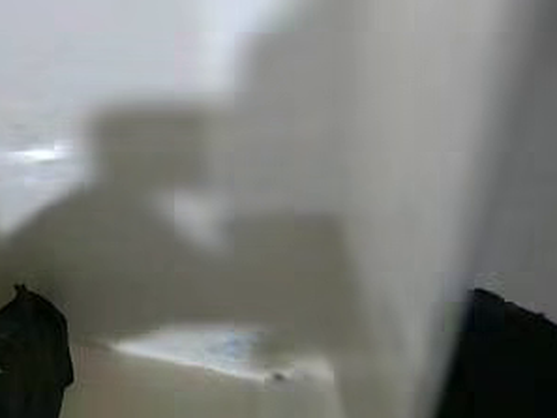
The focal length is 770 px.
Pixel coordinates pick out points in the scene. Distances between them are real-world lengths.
how far is it point column 233, row 283 to point column 284, row 130 Answer: The estimated distance from point column 284, row 130 to point column 233, row 283 is 1.1 inches.
camera to point column 74, row 158 distance pls Answer: In camera coordinates, point column 74, row 158 has a depth of 3.6 inches.
How far is point column 316, row 396 away from point column 74, row 158? Answer: The estimated distance from point column 74, row 158 to point column 316, row 396 is 2.0 inches.
Report the depth value at point column 316, row 396. Answer: The camera is separated from point column 316, row 396 by 4.5 inches.
